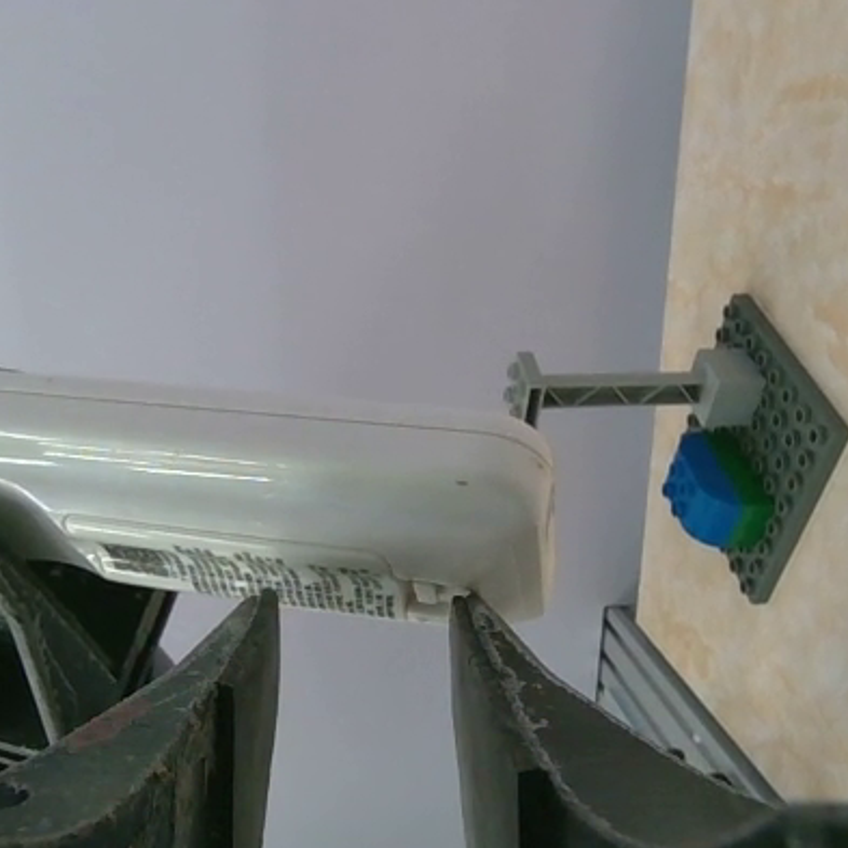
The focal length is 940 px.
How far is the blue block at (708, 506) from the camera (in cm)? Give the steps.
Actual size ≈ 5.8 cm
Edge pixels: (676, 451), (728, 540)
Size in the image = √((728 - 676)² + (540 - 451)²) = 103 px
Distance from the camera = focal length · actual size / size in the image = 940 · 5.8 / 103 = 52.9 cm
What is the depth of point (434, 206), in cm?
66.2
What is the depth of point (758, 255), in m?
0.527
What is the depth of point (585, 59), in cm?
64.1
